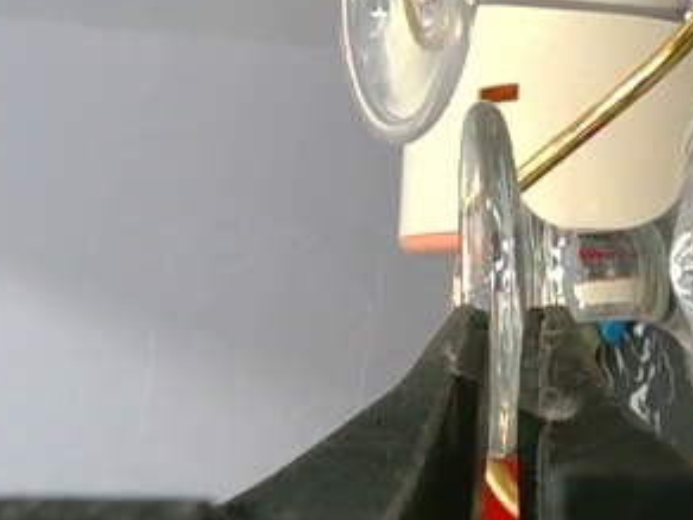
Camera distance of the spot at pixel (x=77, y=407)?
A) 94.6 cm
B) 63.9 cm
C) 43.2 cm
A
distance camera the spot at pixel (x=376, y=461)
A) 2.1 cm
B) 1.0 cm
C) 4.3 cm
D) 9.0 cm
D
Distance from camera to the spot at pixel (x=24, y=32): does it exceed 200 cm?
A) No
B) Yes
A
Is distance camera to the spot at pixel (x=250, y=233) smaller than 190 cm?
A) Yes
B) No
A
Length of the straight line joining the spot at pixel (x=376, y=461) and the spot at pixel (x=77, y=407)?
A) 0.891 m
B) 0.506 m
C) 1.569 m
A
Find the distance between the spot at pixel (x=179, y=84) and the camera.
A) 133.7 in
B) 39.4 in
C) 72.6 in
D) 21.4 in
B
